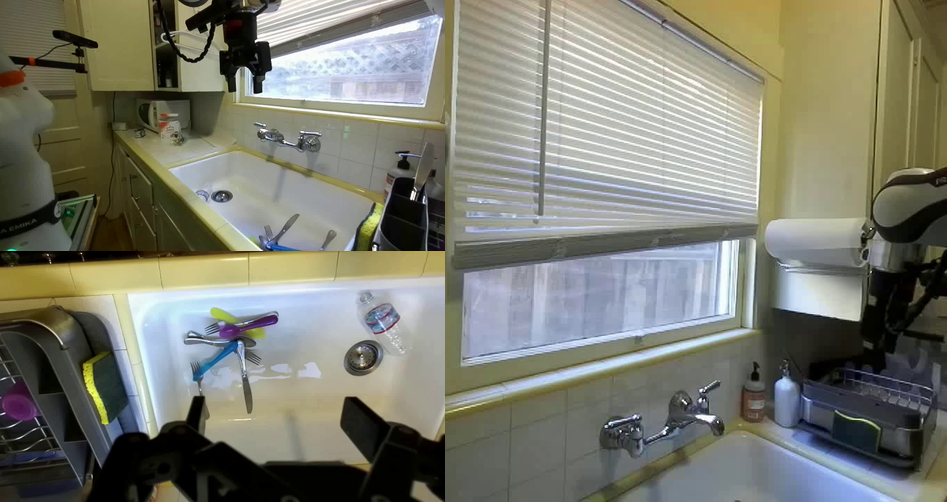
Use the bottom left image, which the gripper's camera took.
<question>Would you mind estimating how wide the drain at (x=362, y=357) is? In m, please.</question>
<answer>It's about 0.107 metres across.</answer>
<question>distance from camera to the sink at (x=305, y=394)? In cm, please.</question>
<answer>That's 77.7 centimetres.</answer>
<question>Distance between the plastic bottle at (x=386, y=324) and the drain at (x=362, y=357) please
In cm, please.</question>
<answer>11.0 centimetres</answer>
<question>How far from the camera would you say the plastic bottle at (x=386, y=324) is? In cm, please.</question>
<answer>Somewhere near 64.0 centimetres.</answer>
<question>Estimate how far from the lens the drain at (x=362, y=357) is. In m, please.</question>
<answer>Close to 0.719 metres.</answer>
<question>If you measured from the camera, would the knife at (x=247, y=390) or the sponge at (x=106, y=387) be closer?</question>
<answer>The sponge is nearer the lens.</answer>
